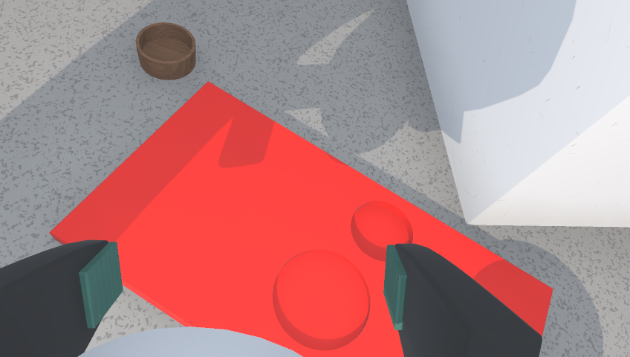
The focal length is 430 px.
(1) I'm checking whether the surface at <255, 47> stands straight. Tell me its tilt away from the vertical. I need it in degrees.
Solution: about 90°
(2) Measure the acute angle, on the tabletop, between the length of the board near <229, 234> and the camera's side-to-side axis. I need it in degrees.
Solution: about 30°
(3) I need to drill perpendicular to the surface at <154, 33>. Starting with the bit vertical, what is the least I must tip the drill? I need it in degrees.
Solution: about 90°
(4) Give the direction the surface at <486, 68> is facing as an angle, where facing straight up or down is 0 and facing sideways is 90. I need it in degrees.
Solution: about 90°
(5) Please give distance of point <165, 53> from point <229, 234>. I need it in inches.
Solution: about 5 in
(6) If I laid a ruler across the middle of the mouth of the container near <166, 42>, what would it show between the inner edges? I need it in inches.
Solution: about 1 in
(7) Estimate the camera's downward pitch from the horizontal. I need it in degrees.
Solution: about 58°
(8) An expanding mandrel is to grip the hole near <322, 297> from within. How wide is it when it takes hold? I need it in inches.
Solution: about 2 in
